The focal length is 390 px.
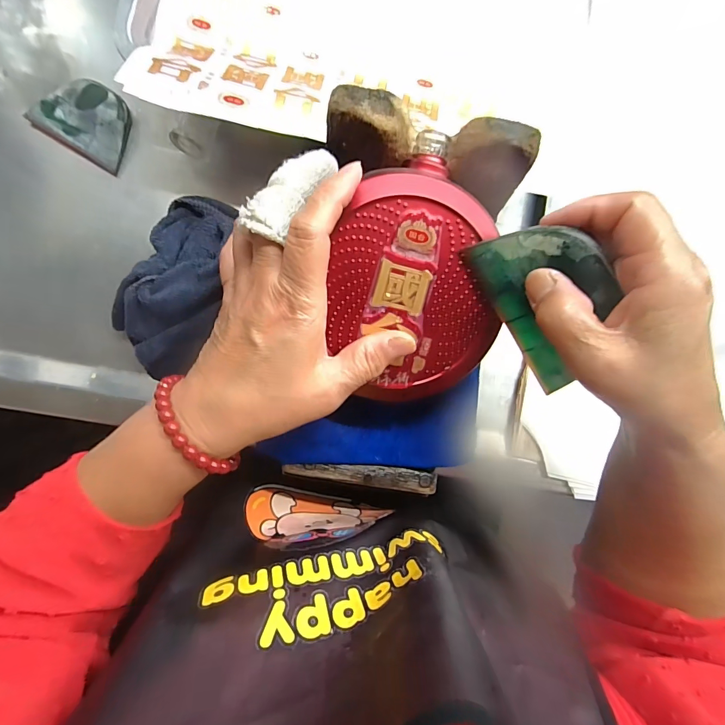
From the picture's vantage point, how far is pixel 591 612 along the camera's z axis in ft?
0.916

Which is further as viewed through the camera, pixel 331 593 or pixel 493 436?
pixel 493 436

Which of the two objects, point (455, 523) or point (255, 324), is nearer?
point (255, 324)

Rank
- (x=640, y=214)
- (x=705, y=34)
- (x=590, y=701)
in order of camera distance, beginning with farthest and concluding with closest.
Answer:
(x=705, y=34) > (x=590, y=701) > (x=640, y=214)

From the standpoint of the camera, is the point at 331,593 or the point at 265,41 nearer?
the point at 331,593

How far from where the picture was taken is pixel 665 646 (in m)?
0.237

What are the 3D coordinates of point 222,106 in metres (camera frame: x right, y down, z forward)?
(-0.095, -0.173, 0.263)

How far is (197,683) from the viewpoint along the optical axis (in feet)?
0.569

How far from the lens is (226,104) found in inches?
10.43

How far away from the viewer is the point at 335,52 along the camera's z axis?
311 mm

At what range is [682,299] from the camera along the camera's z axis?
6.39 inches

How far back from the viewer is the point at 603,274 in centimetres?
19.1

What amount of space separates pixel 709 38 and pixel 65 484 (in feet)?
2.207

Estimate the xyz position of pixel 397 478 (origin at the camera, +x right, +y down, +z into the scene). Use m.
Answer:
(0.026, 0.087, 0.292)

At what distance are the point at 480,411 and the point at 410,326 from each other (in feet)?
0.559

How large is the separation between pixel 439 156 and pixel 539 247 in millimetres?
84

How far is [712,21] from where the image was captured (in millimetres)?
387

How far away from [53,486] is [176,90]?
26.0 cm

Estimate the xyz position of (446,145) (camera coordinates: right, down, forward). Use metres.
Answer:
(0.050, -0.130, 0.232)

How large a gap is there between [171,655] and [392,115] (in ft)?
0.981

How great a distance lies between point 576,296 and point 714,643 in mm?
229

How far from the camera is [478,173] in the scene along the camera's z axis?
0.239m

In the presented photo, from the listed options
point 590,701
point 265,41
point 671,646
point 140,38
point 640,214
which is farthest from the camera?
point 265,41
